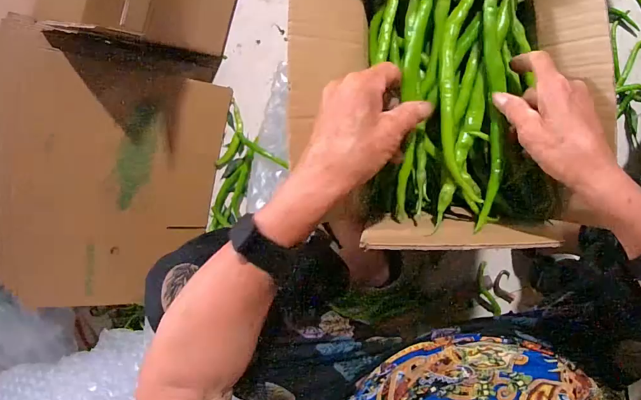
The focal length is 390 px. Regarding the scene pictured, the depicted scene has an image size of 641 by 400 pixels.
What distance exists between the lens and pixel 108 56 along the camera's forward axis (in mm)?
554

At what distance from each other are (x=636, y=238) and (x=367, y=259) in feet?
1.466

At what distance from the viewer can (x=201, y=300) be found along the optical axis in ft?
0.833

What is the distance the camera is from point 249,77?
0.730 metres

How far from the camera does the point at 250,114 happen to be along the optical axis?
0.740 metres

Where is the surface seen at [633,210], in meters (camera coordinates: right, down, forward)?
(0.216, 0.018, 0.210)

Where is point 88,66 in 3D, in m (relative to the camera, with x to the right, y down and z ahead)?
(-0.394, -0.201, 0.538)

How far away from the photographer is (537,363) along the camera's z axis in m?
0.336

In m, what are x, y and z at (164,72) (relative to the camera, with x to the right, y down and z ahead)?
(-0.280, -0.214, 0.625)

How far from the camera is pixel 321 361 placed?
0.404 metres

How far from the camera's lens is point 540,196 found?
331mm

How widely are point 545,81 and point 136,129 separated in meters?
0.615

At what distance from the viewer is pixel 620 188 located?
21.3 cm

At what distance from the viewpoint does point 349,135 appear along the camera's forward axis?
271 millimetres
